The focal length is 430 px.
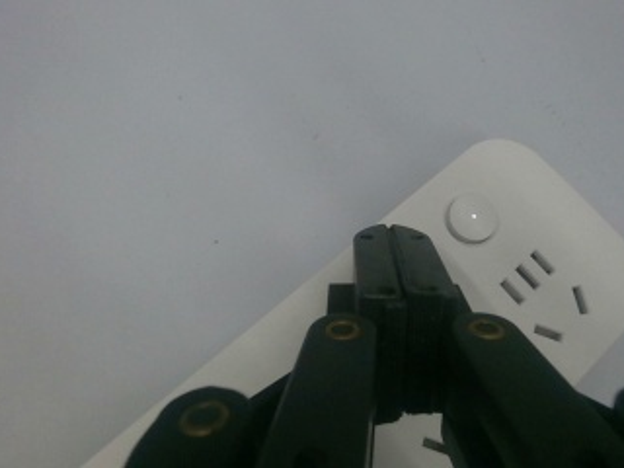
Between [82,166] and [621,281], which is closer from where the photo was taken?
[621,281]

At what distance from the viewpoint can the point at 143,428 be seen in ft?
0.350

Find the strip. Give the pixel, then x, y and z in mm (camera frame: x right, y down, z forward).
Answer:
(550,242), at (72, 3, 122)

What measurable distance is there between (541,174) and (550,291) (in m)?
0.037

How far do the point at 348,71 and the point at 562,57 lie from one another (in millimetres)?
96

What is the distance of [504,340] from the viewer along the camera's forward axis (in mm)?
65

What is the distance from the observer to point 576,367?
0.369 feet

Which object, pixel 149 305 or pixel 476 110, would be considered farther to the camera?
pixel 476 110

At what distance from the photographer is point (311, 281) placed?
0.390 ft

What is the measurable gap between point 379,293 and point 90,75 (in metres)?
0.155

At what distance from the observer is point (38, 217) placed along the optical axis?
0.504 feet

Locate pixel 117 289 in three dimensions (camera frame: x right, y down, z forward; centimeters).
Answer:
(-6.5, 1.9, 14.7)

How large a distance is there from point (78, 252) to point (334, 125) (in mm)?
103

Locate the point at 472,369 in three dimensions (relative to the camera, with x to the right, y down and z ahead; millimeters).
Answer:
(24, 20, 60)

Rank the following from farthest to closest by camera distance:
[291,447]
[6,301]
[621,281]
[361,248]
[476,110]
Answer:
[476,110], [6,301], [621,281], [361,248], [291,447]

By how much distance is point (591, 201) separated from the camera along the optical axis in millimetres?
160

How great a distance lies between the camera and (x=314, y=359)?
0.209 feet

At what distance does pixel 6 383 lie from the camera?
0.453 feet

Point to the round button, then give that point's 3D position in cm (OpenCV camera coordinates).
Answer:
(472, 217), at (4.8, -0.5, 12.3)
